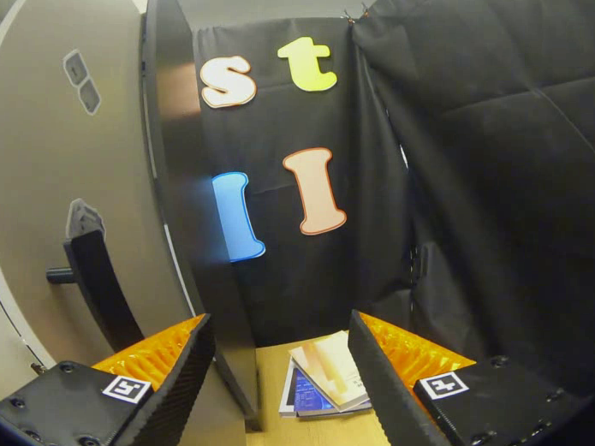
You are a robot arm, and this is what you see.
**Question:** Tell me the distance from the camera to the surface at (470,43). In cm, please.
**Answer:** 40.5

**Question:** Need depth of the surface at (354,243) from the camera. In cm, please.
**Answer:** 93.9

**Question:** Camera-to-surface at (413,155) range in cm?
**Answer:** 81.7

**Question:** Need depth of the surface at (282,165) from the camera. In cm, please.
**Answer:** 83.0

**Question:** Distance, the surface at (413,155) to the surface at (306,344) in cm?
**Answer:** 72.2

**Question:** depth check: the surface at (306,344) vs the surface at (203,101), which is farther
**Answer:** surface at (203,101)

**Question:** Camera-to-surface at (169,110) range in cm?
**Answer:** 30.2

